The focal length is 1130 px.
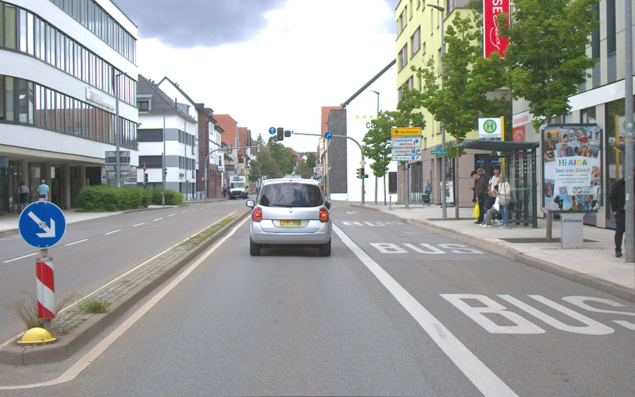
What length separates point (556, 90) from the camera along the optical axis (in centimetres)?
2598

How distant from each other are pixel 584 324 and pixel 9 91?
52550 millimetres

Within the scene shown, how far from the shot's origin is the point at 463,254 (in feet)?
78.9

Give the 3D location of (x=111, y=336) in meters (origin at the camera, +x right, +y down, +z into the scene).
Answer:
(-1.95, 1.35, 10.85)

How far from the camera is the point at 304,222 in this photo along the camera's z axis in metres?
21.9

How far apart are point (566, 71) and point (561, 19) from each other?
1.23 meters

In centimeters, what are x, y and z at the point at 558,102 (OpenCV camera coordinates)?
(554, -210, 2586)

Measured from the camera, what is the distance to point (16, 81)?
200ft

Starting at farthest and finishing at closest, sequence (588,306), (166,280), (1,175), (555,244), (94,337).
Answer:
(1,175), (555,244), (166,280), (588,306), (94,337)

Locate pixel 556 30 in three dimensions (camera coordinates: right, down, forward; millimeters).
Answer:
(5596, -3779, 26258)

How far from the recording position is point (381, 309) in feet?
44.9

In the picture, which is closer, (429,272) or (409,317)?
(409,317)

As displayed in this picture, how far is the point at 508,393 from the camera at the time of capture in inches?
327

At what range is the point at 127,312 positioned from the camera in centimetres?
1234

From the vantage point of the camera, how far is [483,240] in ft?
90.2

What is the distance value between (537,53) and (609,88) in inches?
246

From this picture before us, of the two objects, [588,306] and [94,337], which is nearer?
[94,337]

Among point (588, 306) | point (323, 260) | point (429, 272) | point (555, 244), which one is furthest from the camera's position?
point (555, 244)

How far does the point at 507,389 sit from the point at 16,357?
3916 mm

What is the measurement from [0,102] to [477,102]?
26.5 meters

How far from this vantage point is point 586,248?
23.2 m

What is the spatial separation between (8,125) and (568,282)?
43119 millimetres

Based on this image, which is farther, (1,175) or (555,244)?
(1,175)
